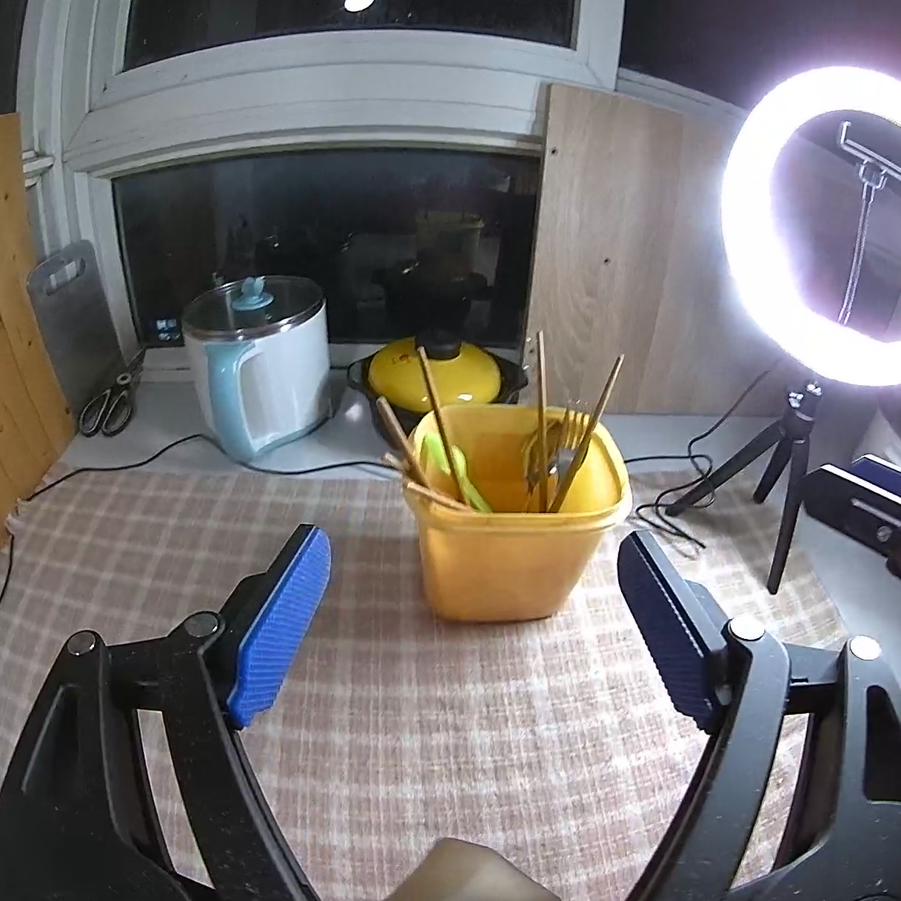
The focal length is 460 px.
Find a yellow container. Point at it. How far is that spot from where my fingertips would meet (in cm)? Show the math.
Where the fingertips would meet: at (468, 534), depth ≈ 13.1 cm
Yellow container: at (514, 563), depth ≈ 27.9 cm
Ahead = object depth - fingertip depth = 27.9 - 13.1 = 14.8 cm
Right of the fingertips ≈ 2.9 cm
Down from the fingertips ≈ 5.9 cm
Distance = √(ahead² + right² + down²) = √(14.8² + 2.9² + 5.9²) = 16.2 cm
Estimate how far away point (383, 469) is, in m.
0.476
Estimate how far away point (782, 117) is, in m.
0.221
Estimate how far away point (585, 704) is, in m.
0.282
